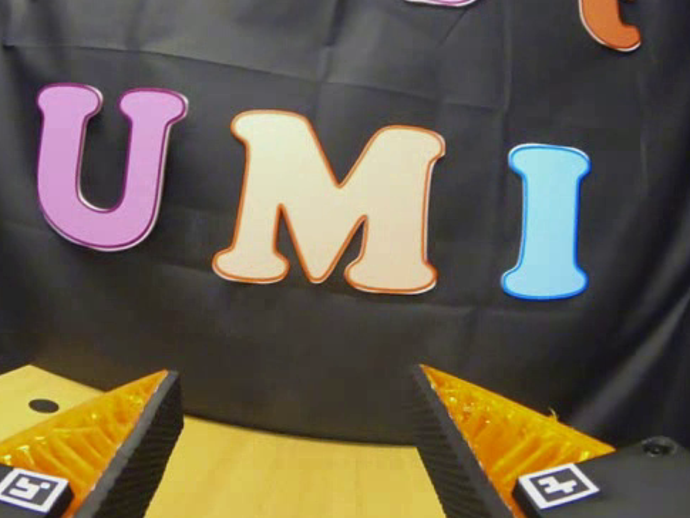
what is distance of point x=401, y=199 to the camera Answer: Roughly 78.9 cm.
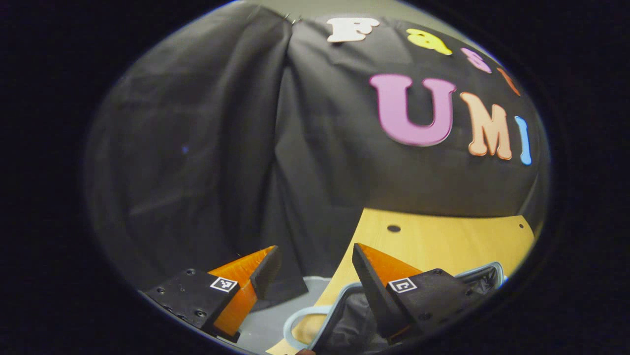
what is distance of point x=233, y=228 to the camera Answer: Roughly 49.2 cm.
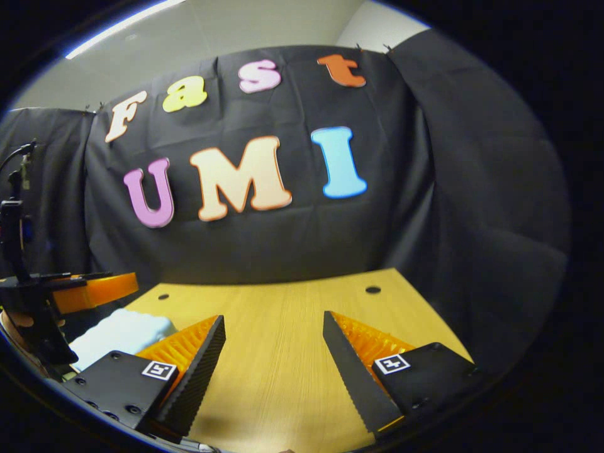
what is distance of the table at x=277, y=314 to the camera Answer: Roughly 61.6 cm.
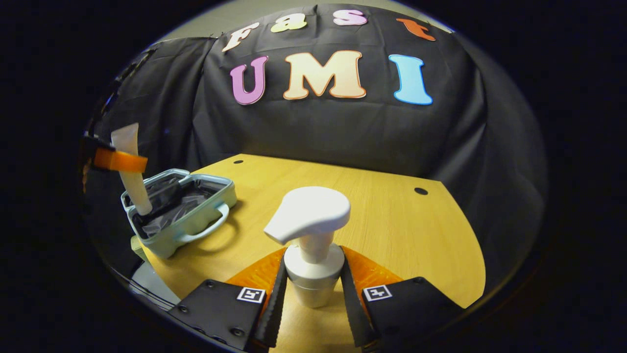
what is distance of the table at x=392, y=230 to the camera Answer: Roughly 34.8 cm.
